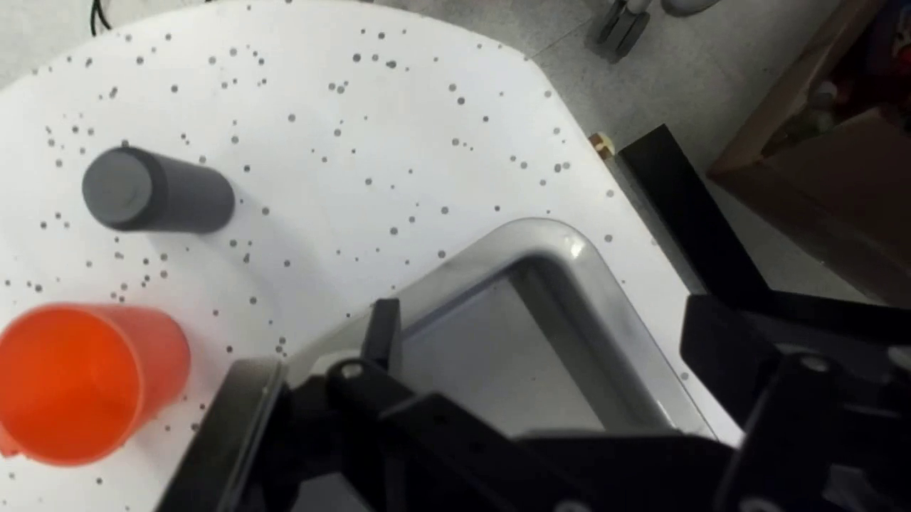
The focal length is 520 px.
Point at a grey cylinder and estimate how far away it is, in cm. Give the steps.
Pixel: (150, 193)
Endpoints: (82, 187), (232, 192)
Apparent size = √((232 - 82)² + (192 - 187)²) = 150 px
Physical size ≈ 5.3 cm
Depth = focal length · physical size / apparent size = 520 · 5.3 / 150 = 18.4 cm
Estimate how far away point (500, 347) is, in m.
0.292
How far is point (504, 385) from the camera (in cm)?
29.3
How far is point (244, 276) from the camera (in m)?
0.224
